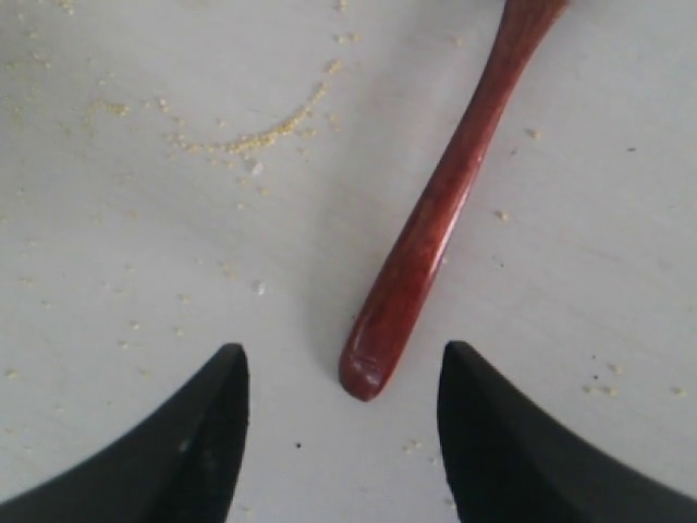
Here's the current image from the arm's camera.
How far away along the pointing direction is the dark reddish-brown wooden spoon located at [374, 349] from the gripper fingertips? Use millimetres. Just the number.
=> 30
